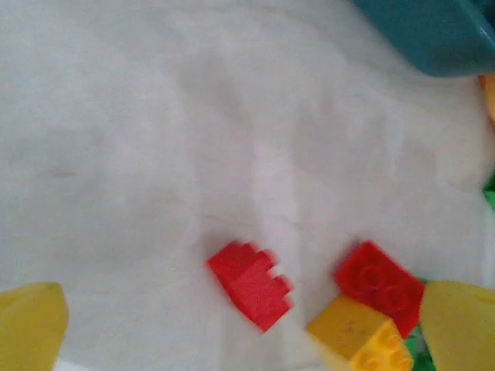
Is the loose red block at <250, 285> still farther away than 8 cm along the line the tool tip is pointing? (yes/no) no
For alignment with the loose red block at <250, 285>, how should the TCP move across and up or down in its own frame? 0.4 cm right, 4.7 cm down
